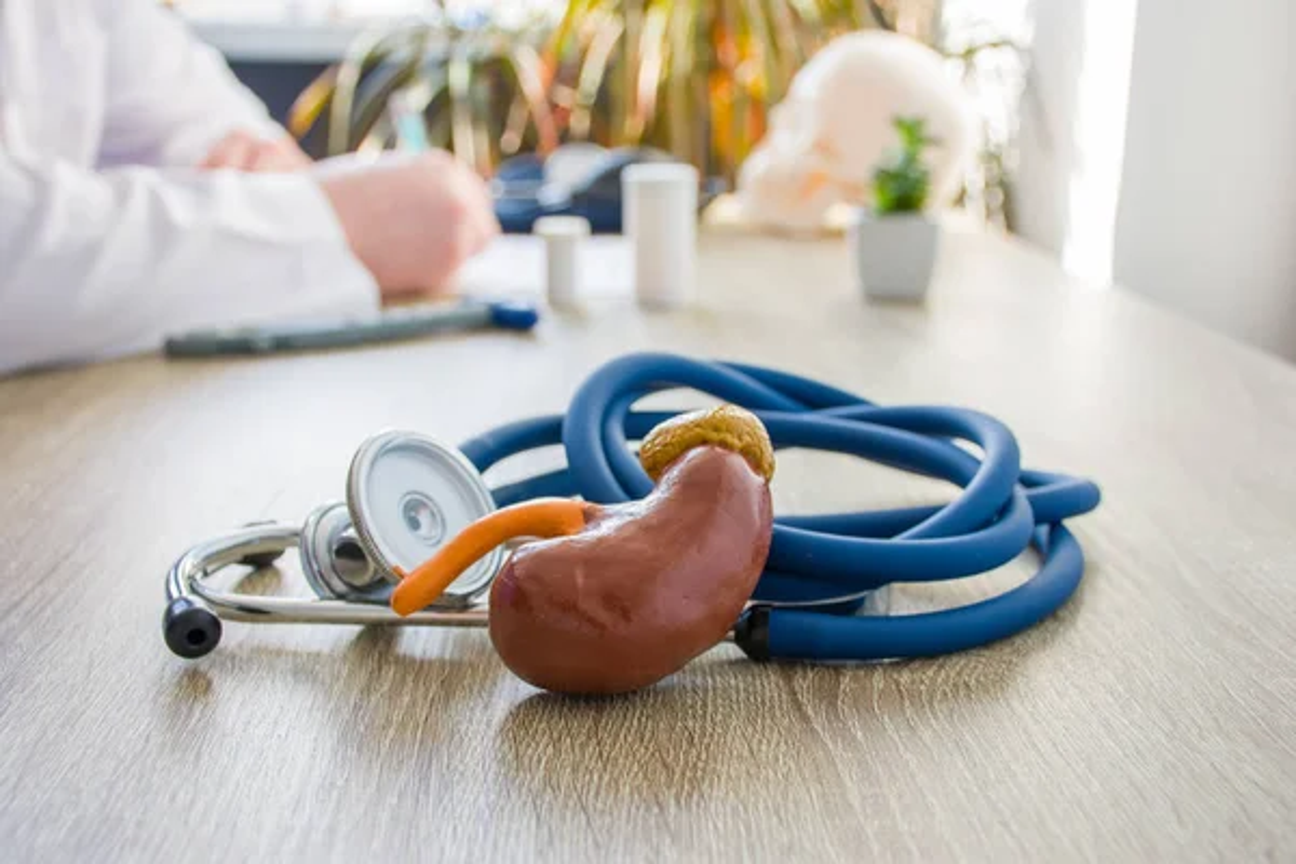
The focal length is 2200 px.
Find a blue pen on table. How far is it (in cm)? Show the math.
Location: (353, 331)
Edges: (163, 348), (538, 314)
Size in the image = √((538 - 163)² + (348 - 314)²) = 377 px
True size ≈ 16.0 cm
Depth = focal length × true size / size in the image = 2200 × 16.0 / 377 = 93.4 cm
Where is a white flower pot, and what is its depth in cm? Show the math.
Location: (893, 253)
Edges: (865, 210), (921, 299)
Size in the image = √((921 - 865)² + (299 - 210)²) = 105 px
True size ≈ 4.9 cm
Depth = focal length × true size / size in the image = 2200 × 4.9 / 105 = 102.7 cm
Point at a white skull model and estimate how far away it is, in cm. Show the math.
Location: (854, 128)
Edges: (739, 197), (947, 74)
Size in the image = √((947 - 739)² + (197 - 74)²) = 242 px
True size ≈ 13.6 cm
Depth = focal length × true size / size in the image = 2200 × 13.6 / 242 = 123.6 cm
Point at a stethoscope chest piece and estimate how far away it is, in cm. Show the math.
Location: (400, 519)
Edges: (305, 569), (480, 476)
Size in the image = √((480 - 305)² + (569 - 476)²) = 198 px
True size ≈ 5.5 cm
Depth = focal length × true size / size in the image = 2200 × 5.5 / 198 = 61.1 cm
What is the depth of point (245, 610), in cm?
61.2
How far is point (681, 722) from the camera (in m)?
0.577
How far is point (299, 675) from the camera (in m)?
0.598
